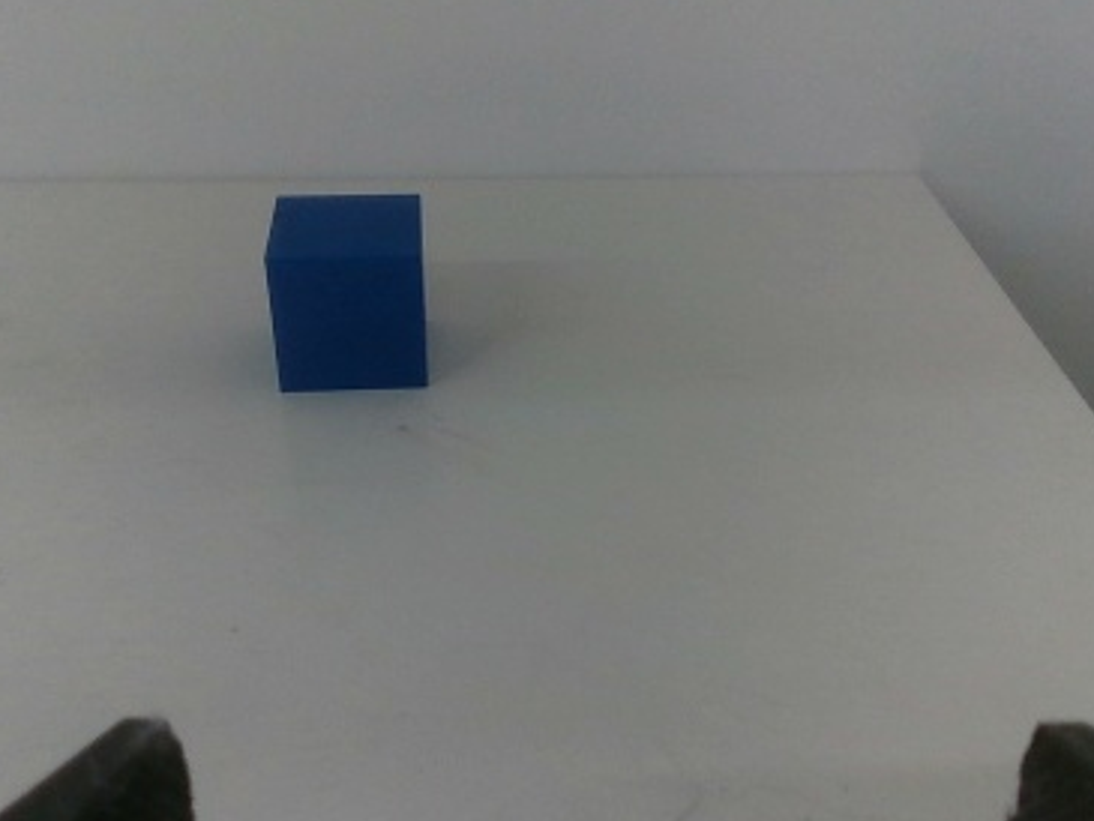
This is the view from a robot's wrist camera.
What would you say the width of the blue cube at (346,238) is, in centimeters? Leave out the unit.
5.1

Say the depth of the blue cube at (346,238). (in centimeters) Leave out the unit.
45.3

